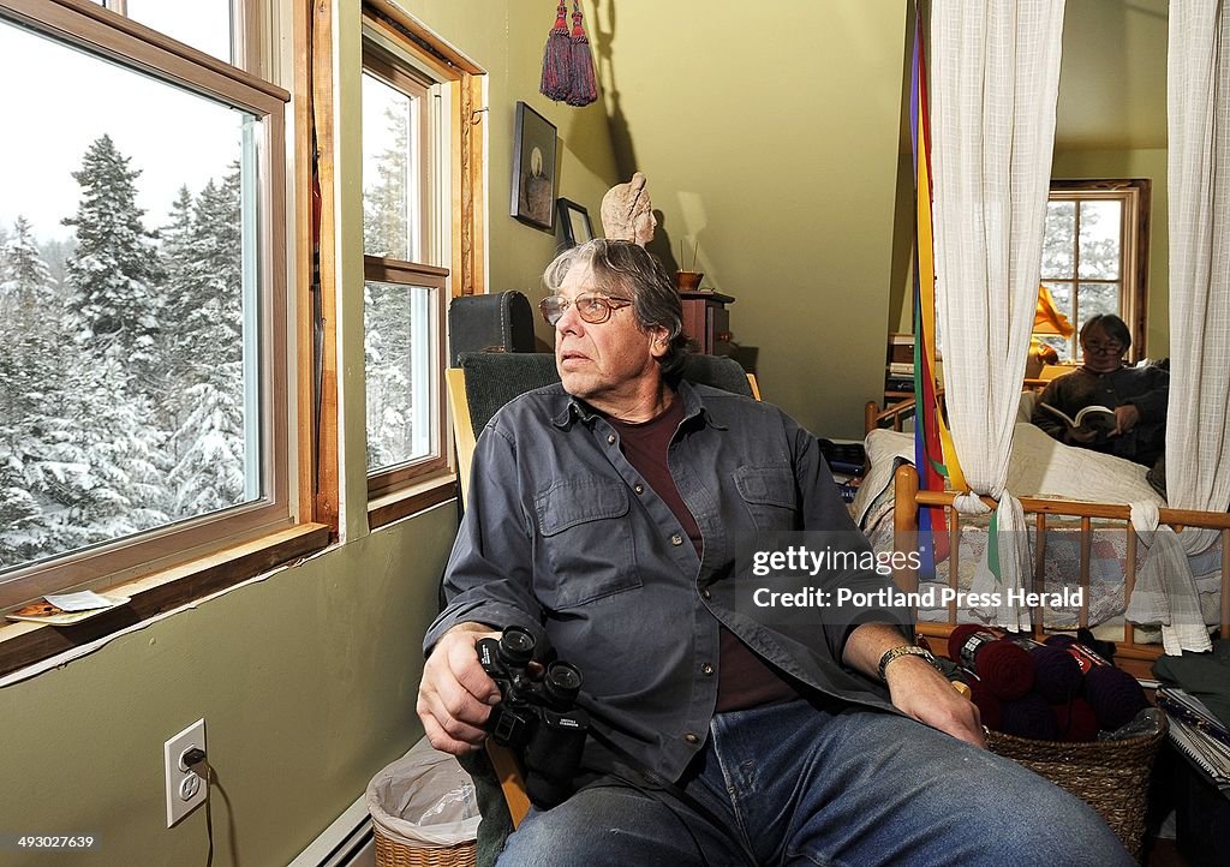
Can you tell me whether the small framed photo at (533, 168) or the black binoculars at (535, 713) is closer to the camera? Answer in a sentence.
The nearer to the camera, of the small framed photo at (533, 168) and the black binoculars at (535, 713), is the black binoculars.
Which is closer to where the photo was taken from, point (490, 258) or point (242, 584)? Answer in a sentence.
Between point (490, 258) and point (242, 584), the lens is nearest to point (242, 584).
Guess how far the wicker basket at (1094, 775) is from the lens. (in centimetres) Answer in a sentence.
The wicker basket at (1094, 775) lies at roughly 227 cm from the camera.
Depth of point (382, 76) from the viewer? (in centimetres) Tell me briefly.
Looking through the camera, point (382, 76) is about 252 cm away.
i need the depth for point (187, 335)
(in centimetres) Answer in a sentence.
Relative to the camera, point (187, 335) sits at a depth of 199 cm.
